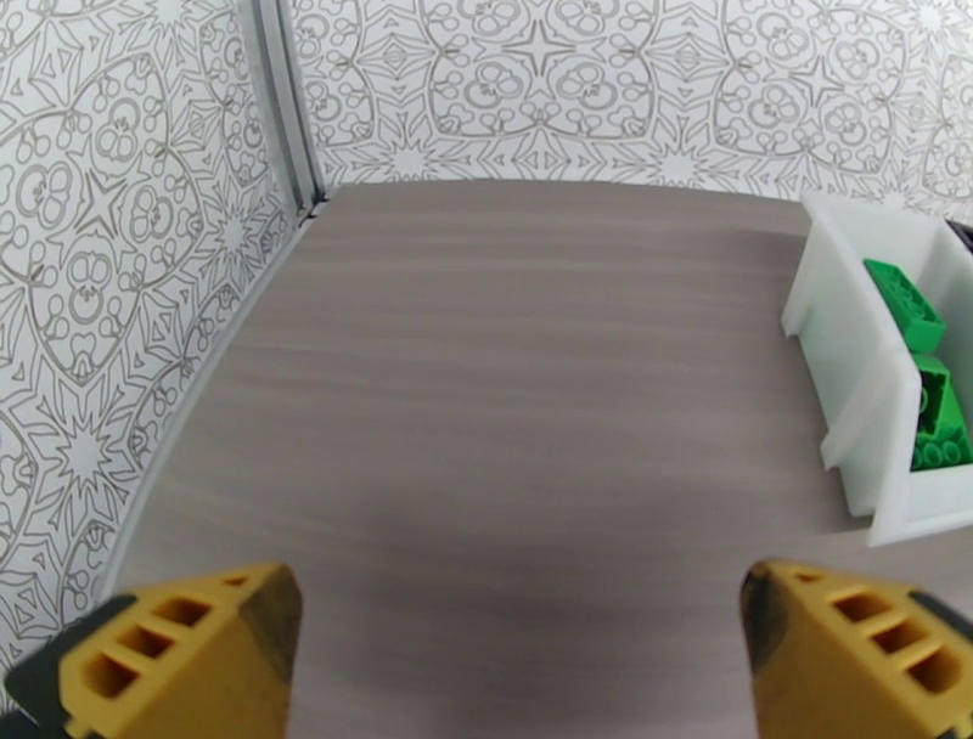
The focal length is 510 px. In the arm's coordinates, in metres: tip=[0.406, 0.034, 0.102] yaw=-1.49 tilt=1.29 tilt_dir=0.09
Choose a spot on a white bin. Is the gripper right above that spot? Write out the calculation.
White bin: at (859, 360)
Where the gripper would land: (525, 677)
Offset right in the picture ≈ 0.150 m
Offset up in the picture ≈ 0.098 m
Picture right, in the arm's axes = (cos(yaw), sin(yaw)) = (cos(-1.49), sin(-1.49)) = (0.081, -0.997)
Picture up, in the arm's axes = (-sin(yaw), cos(yaw)) = (0.997, 0.081)
Move = offset right × picture right + offset up × picture up = 0.150 × (0.081, -0.997) + 0.098 × (0.997, 0.081) = (0.110, -0.142) m
New position = tip + move = (0.406, 0.034) + (0.110, -0.142) = (0.516, -0.108) m
Length of the move = √(0.110² + (-0.142)²) = 0.180 m
Lined up (within 0.02 m)? 0.180 ≥ 0.02, so no
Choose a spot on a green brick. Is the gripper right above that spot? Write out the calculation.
Green brick: at (920, 325)
Where the gripper would land: (525, 677)
Offset right in the picture ≈ 0.210 m
Offset up in the picture ≈ 0.118 m
Picture right, in the arm's axes = (cos(yaw), sin(yaw)) = (cos(-1.49), sin(-1.49)) = (0.081, -0.997)
Picture up, in the arm's axes = (-sin(yaw), cos(yaw)) = (0.997, 0.081)
Move = offset right × picture right + offset up × picture up = 0.210 × (0.081, -0.997) + 0.118 × (0.997, 0.081) = (0.135, -0.200) m
New position = tip + move = (0.406, 0.034) + (0.135, -0.200) = (0.541, -0.166) m
Length of the move = √(0.135² + (-0.200)²) = 0.241 m
Lined up (within 0.02 m)? 0.241 ≥ 0.02, so no
